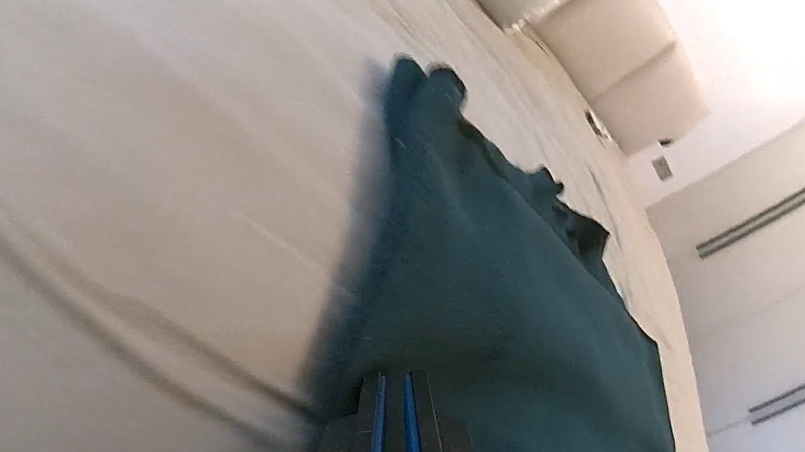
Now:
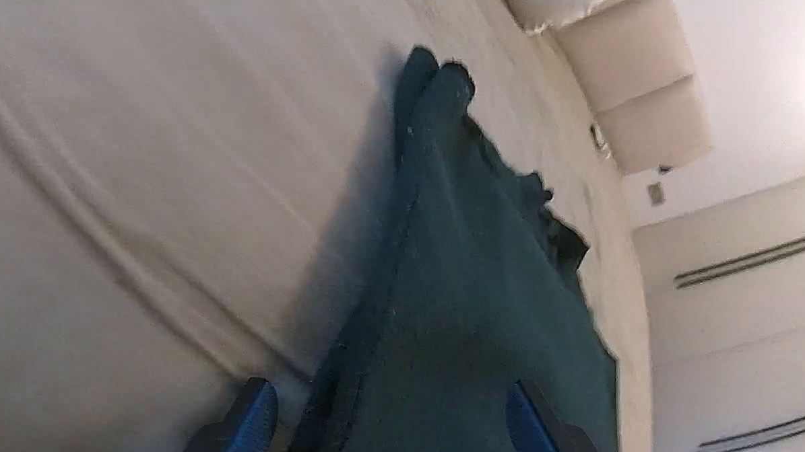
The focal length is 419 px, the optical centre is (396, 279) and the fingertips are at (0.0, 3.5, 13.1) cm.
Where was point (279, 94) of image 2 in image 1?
[260, 127]
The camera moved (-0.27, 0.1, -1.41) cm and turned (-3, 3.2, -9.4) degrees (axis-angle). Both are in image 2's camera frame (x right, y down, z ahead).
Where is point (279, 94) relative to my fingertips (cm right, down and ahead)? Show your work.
Same point in image 1: (260, 127)
Lens distortion: too large to triangulate
Estimated depth: about 16.7 cm
Right of the camera: about -5.1 cm
Down from the camera: about -8.2 cm
From the fingertips = (right, down, depth) - fingertips = (-5.1, -8.2, 16.7) - (0.0, 3.5, 13.1) = (-5.1, -11.7, 3.6) cm
Between the fingers? no
